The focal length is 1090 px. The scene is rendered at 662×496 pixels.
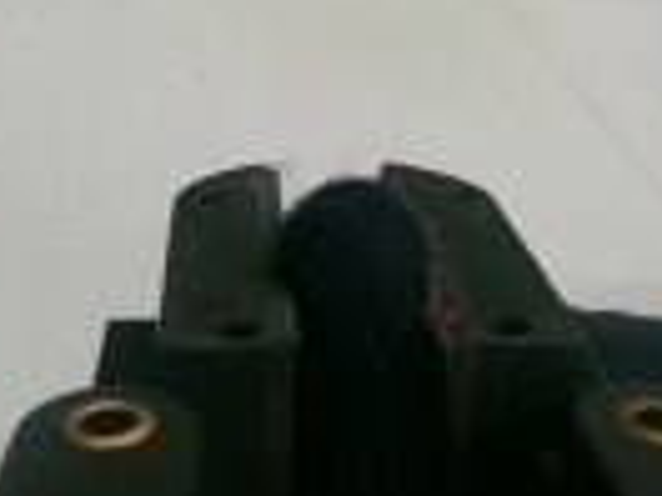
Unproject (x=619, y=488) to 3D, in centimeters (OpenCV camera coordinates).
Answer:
(1.9, 1.6, 7.1)

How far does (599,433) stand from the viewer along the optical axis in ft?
0.252

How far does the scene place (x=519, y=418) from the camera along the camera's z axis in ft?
0.283

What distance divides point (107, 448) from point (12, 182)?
0.160 meters

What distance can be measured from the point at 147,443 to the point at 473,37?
26.0 cm

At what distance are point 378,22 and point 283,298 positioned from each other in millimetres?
228

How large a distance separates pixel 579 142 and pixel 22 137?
145 millimetres

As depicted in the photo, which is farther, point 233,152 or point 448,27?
point 448,27

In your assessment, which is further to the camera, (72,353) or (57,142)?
(57,142)

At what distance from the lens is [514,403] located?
0.086m

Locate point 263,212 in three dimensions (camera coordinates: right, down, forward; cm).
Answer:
(-0.7, -0.3, 11.1)

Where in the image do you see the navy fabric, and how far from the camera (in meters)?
[358, 268], 0.094 meters

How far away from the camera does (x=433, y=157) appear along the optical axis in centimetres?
27.1

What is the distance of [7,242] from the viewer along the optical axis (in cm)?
21.2

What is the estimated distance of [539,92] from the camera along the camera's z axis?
307 millimetres

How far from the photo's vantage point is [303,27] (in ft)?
0.974

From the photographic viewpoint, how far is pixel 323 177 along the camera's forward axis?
0.833 ft

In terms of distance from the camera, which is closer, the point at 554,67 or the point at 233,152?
the point at 233,152
